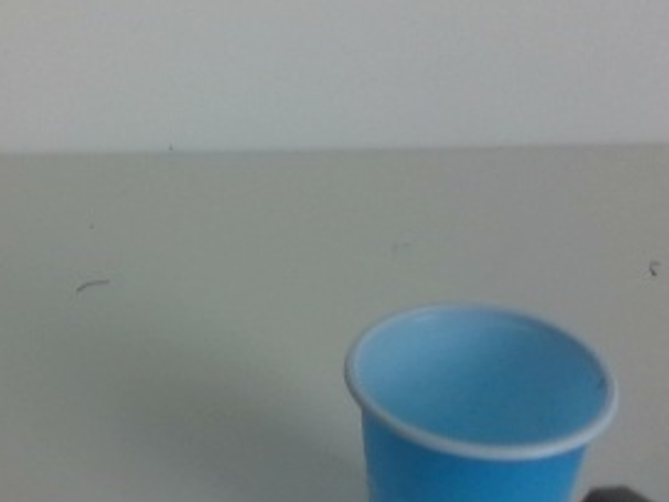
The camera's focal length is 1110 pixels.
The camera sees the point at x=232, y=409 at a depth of 43.6 cm.
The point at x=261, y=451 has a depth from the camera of 41.3 cm.
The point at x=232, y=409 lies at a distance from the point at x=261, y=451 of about 2.9 cm.
